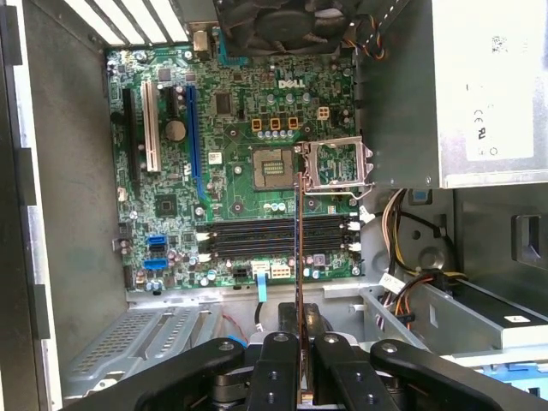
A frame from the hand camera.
**Of the two, the surface at 493,391 and the surface at 388,125, which one is farther back? Use a full sentence.**
Given the surface at 493,391 and the surface at 388,125, the farther one from the lens is the surface at 388,125.

**Camera distance of the surface at 181,273? Use a full sentence.**
The depth of the surface at 181,273 is 34.5 centimetres.

**Need depth of the surface at 256,254 from the camera. Use a full sentence.**
Along the camera's viewing axis, the surface at 256,254 is 34.6 centimetres out.

